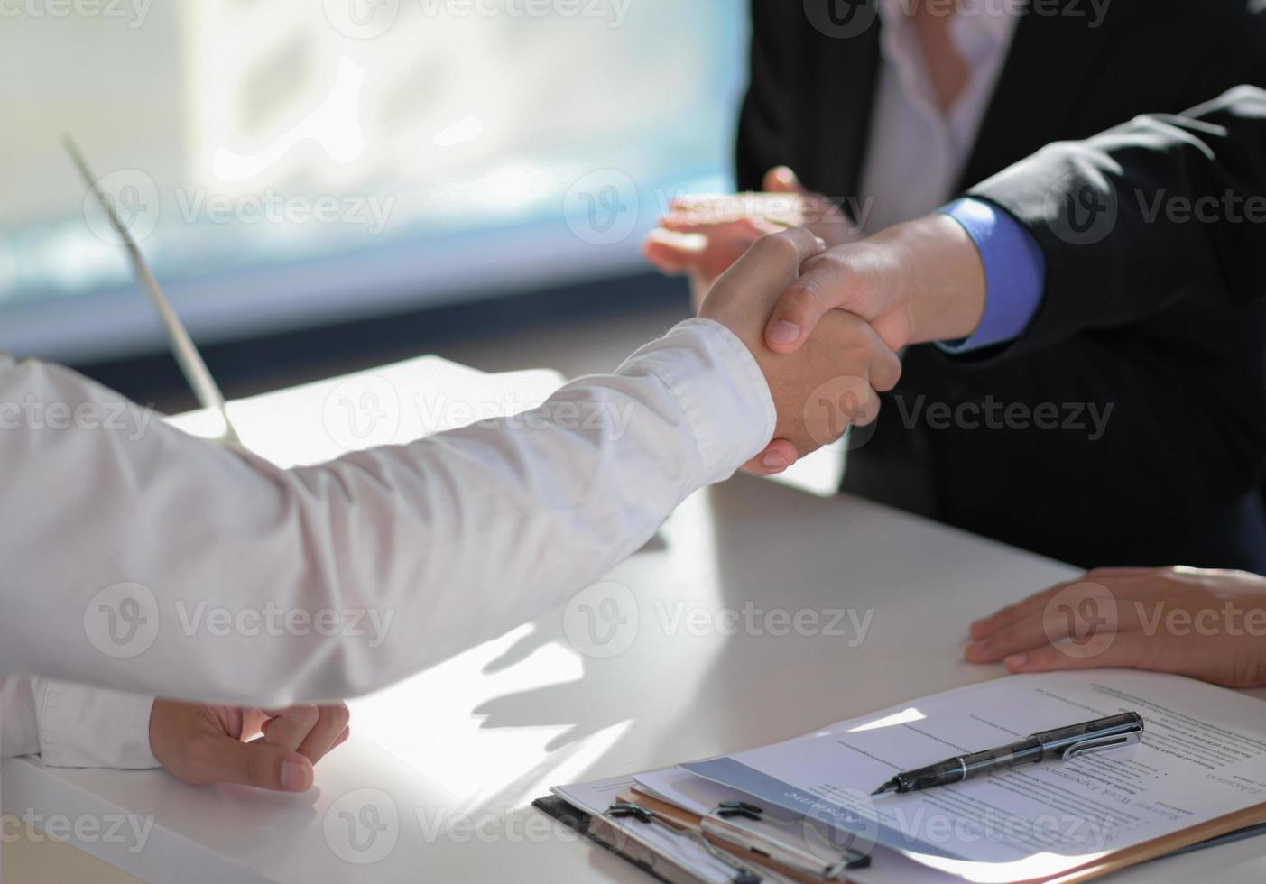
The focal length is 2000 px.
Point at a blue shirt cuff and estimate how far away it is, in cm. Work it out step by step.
Location: (1001, 273)
Edge pixels: (993, 205), (1005, 340)
Apparent size = √((1005 − 993)² + (340 − 205)²) = 136 px
Real size ≈ 8.7 cm
Depth = focal length × real size / apparent size = 2000 × 8.7 / 136 = 127.9 cm
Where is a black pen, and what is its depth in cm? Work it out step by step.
Location: (1026, 752)
Edge pixels: (871, 793), (1142, 722)
Apparent size = √((1142 − 871)² + (793 − 722)²) = 280 px
Real size ≈ 14.1 cm
Depth = focal length × real size / apparent size = 2000 × 14.1 / 280 = 100.7 cm
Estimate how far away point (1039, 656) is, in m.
1.104
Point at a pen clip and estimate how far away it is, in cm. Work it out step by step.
Location: (1103, 744)
Edge pixels: (1064, 752), (1142, 735)
Apparent size = √((1142 − 1064)² + (752 − 735)²) = 80 px
Real size ≈ 4.1 cm
Depth = focal length × real size / apparent size = 2000 × 4.1 / 80 = 102.5 cm
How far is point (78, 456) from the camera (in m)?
0.857
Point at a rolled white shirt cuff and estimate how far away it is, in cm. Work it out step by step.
Location: (714, 392)
Edge pixels: (675, 326), (751, 456)
Apparent size = √((751 − 675)² + (456 − 326)²) = 151 px
Real size ≈ 7.7 cm
Depth = focal length × real size / apparent size = 2000 × 7.7 / 151 = 102.0 cm
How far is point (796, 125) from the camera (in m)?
1.743
